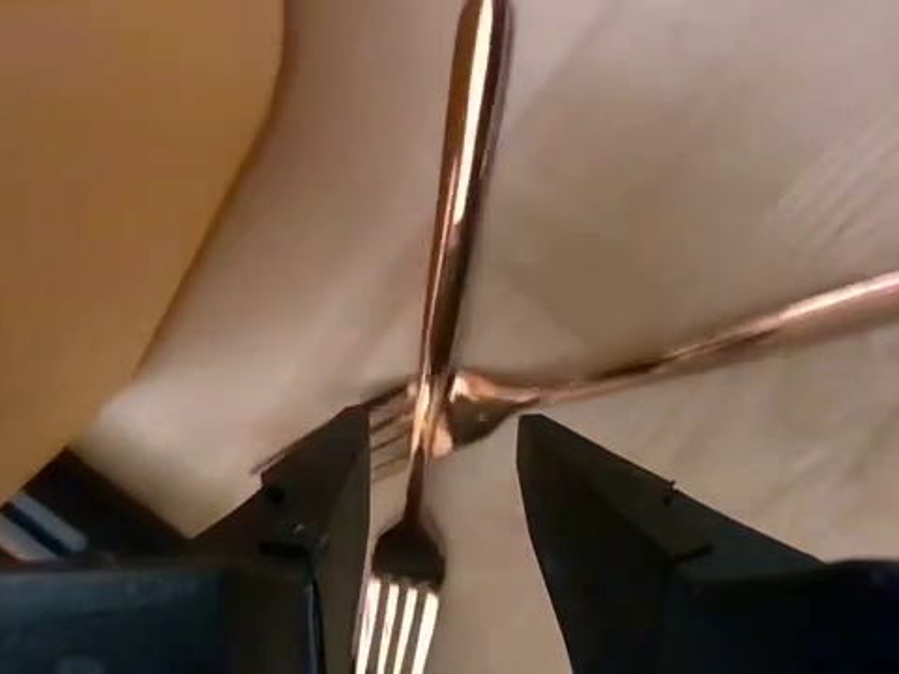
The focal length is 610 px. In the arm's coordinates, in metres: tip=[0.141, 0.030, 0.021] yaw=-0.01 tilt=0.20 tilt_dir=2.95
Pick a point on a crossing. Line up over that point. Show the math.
Crossing: at (437, 403)
Where the gripper would land: (471, 365)
Gap right in the picture ≈ -0.008 m
Gap up in the picture ≈ -0.011 m
Picture right, in the arm's axes = (cos(yaw), sin(yaw)) = (cos(-0.01), sin(-0.01)) = (1.000, -0.010)
Picture up, in the arm's axes = (-sin(yaw), cos(yaw)) = (0.010, 1.000)
Move = gap right × picture right + gap up × picture up = -0.008 × (1.000, -0.010) + (-0.011) × (0.010, 1.000) = (-0.008, -0.011) m
New position = tip + move = (0.141, 0.030) + (-0.008, -0.011) = (0.133, 0.019) m
Distance to move = √((-0.008)² + (-0.011)²) = 0.014 m
Lined up to begin with (within 0.02 m)? 0.014 < 0.02, so yes
